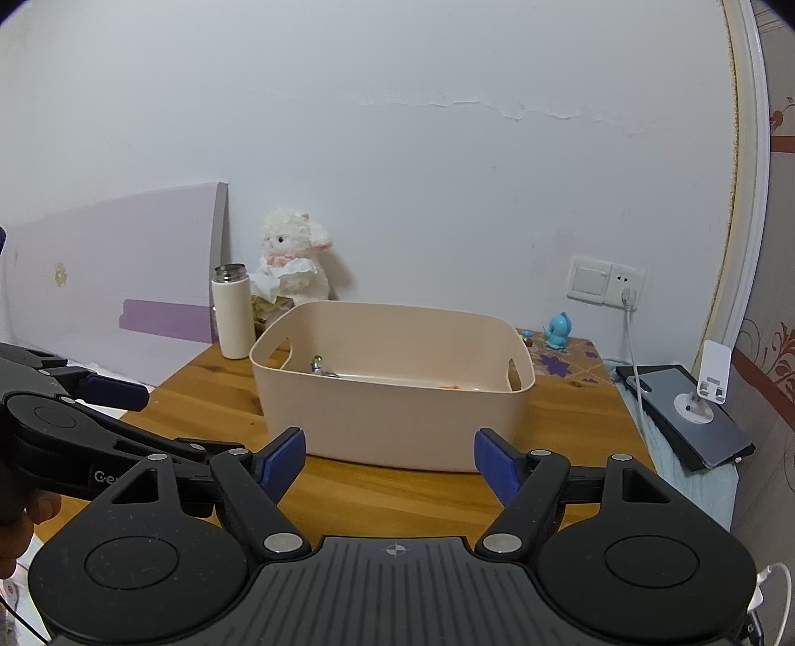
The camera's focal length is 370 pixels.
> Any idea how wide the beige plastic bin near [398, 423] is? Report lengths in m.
0.271
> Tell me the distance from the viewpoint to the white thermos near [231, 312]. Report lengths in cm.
55.7
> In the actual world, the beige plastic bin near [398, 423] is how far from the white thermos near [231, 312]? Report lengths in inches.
14.2
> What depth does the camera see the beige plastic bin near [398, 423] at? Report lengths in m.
0.352
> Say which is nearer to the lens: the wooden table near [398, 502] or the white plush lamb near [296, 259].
wooden table
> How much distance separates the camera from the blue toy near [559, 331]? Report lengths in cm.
67.9
